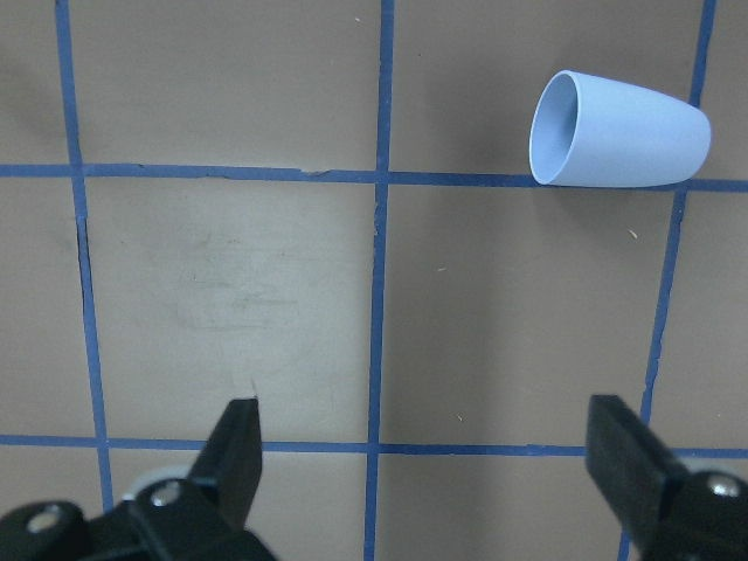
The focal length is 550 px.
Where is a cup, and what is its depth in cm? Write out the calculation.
Pixel: (603, 133)
Endpoints: (617, 186), (623, 83)
Apparent size = sqrt((623 - 617)**2 + (186 - 83)**2) = 103 px
Physical size ~ 6.7 cm
Distance from the camera = focal length * physical size / apparent size = 550 * 6.7 / 103 = 35.8 cm
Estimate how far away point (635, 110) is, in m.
0.353
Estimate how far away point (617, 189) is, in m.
0.432
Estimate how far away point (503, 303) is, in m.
0.454
